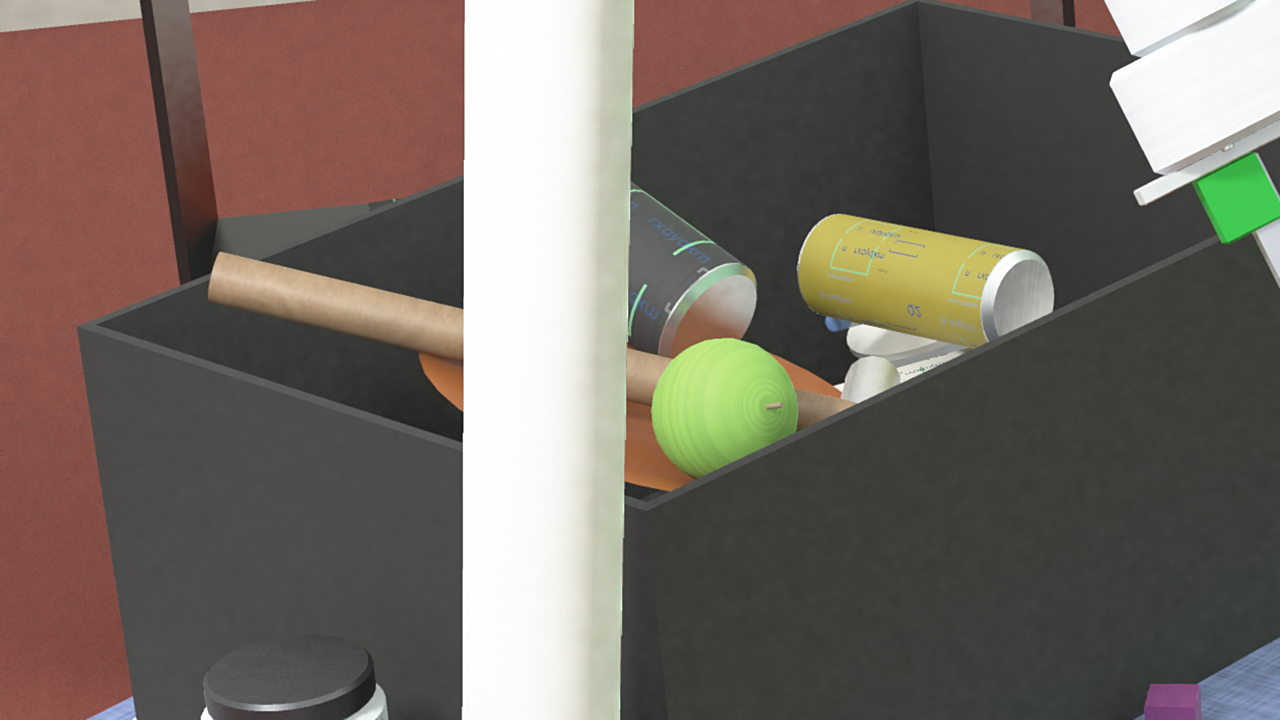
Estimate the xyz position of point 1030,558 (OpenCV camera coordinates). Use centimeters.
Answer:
(18.1, 9.2, 208.5)

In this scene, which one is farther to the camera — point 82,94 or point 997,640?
point 82,94

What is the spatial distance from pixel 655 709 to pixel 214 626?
1.042ft

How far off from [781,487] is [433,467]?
160 millimetres

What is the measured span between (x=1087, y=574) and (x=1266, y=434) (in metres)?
0.14

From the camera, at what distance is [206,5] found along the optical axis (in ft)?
18.36

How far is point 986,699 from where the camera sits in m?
2.08

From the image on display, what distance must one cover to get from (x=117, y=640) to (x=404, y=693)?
180.7 cm

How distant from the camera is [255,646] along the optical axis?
200.7 centimetres

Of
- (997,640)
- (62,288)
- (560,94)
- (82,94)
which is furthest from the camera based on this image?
(82,94)

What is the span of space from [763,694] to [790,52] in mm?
595

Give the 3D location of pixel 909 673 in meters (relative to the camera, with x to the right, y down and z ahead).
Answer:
(0.122, 0.142, 2.042)

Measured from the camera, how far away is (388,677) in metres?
2.08

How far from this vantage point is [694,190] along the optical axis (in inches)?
96.36

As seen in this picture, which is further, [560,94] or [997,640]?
[997,640]

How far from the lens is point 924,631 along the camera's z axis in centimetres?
204.3

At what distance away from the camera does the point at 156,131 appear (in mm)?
5164

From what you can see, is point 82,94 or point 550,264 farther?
point 82,94

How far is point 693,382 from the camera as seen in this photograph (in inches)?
81.16

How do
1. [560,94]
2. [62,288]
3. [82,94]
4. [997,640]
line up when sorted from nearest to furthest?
1. [560,94]
2. [997,640]
3. [62,288]
4. [82,94]

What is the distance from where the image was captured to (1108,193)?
248.1 centimetres

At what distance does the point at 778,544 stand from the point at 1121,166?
576 mm

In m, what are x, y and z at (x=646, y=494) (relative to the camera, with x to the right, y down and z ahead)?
(0.004, 0.074, 2.469)
